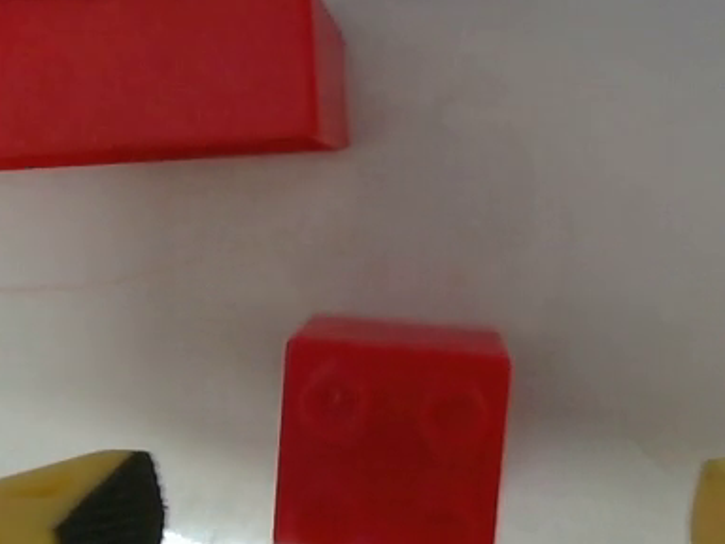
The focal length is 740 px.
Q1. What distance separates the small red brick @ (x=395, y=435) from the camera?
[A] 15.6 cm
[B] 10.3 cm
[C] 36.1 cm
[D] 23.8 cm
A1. B

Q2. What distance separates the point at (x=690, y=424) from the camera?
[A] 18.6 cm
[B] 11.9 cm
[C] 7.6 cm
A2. B

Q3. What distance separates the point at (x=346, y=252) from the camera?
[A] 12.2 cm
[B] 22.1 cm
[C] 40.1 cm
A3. A

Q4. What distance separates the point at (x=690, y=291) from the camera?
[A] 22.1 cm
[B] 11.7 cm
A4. B

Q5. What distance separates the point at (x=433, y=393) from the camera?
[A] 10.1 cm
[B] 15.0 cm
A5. A

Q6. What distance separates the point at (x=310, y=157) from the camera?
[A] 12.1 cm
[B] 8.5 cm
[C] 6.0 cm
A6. A

